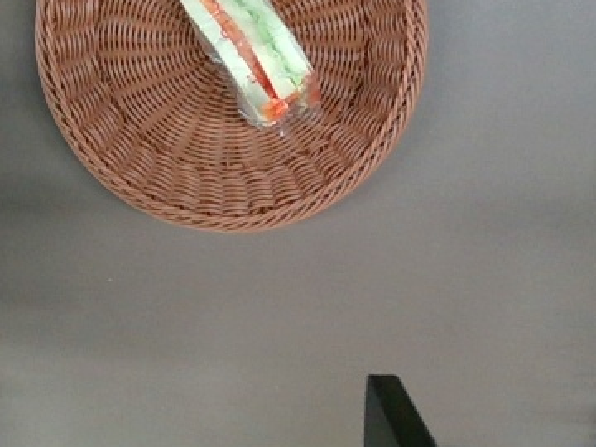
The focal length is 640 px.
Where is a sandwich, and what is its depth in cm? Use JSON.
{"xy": [245, 37], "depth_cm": 43.5}
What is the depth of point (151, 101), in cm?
53.8
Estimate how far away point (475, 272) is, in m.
0.59
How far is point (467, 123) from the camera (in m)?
0.55
